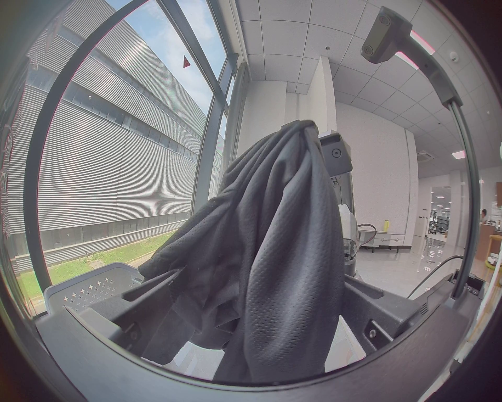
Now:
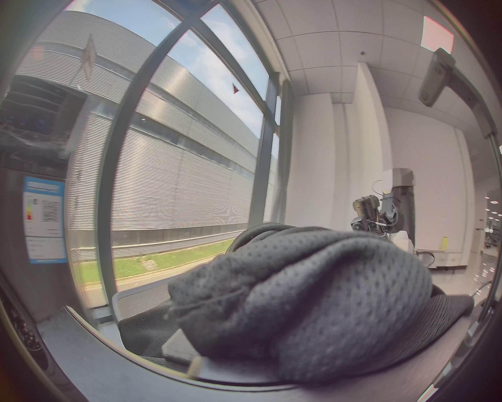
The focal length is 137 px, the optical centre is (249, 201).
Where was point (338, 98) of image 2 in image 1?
[294, 88]
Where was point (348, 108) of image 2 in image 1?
[302, 99]
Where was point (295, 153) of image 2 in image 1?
[244, 138]
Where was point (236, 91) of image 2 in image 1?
[187, 65]
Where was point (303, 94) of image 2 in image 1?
[259, 79]
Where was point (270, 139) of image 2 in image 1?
[218, 119]
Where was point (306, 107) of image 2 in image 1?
[259, 93]
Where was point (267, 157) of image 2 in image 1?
[213, 138]
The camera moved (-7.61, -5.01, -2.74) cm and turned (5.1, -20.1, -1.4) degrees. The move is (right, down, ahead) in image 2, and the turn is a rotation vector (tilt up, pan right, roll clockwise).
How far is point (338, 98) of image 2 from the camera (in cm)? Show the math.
Same point in image 1: (294, 88)
Lens distortion: too large to triangulate
Depth ≈ 181.7 cm
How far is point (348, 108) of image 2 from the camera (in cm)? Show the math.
Same point in image 1: (302, 99)
Lens distortion: too large to triangulate
Depth ≈ 180.7 cm
